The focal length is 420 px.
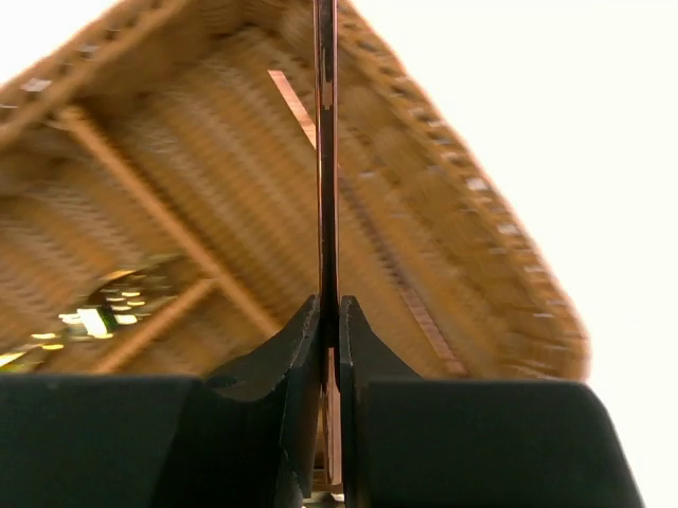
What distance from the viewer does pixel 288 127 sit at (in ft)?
0.764

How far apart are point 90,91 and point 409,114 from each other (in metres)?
0.139

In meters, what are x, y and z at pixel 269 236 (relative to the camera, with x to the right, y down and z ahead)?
(-0.044, -0.008, 0.235)

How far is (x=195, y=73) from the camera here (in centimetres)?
21.5

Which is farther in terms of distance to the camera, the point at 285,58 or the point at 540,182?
the point at 540,182

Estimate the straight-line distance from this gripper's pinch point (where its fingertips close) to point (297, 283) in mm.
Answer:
95

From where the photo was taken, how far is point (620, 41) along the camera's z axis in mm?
304

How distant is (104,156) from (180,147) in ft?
0.196

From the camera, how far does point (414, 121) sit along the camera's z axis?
20.2 cm

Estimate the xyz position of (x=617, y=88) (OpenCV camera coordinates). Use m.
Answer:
(0.200, -0.121, 0.306)

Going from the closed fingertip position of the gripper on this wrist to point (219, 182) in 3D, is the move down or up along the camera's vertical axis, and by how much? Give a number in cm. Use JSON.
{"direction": "up", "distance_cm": 5.6}

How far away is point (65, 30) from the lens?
8.11 inches

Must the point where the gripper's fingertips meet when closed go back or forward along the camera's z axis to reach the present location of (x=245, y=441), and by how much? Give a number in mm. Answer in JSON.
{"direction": "back", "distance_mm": 99}

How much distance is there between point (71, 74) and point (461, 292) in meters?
0.231

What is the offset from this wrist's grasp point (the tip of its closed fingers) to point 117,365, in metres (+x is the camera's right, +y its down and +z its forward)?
(-0.090, 0.029, 0.022)

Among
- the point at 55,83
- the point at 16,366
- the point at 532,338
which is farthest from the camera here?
the point at 532,338

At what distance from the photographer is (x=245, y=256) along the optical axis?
232 millimetres

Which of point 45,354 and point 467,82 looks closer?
point 45,354

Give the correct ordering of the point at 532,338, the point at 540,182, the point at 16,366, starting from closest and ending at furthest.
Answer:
the point at 16,366 < the point at 532,338 < the point at 540,182

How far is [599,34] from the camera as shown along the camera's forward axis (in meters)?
0.298

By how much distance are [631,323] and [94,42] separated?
38.9 centimetres

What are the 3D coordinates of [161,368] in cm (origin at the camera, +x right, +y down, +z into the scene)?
(-10.0, 6.3, 22.2)

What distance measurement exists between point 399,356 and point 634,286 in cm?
20.6

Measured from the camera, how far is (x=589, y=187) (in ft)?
1.001

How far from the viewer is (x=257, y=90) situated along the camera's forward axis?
0.226 m

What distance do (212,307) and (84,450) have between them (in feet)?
0.674
